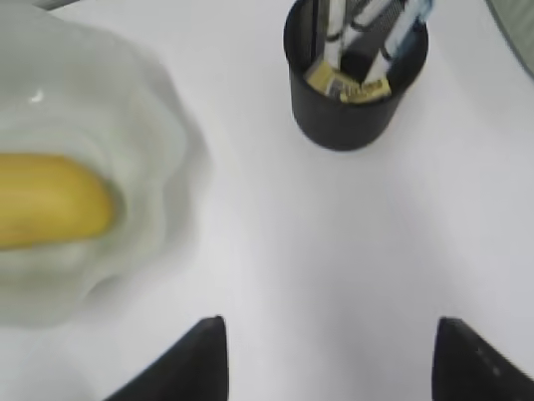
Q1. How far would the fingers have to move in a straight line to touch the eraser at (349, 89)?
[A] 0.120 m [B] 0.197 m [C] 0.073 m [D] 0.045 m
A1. B

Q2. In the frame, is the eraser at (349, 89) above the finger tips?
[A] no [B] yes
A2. B

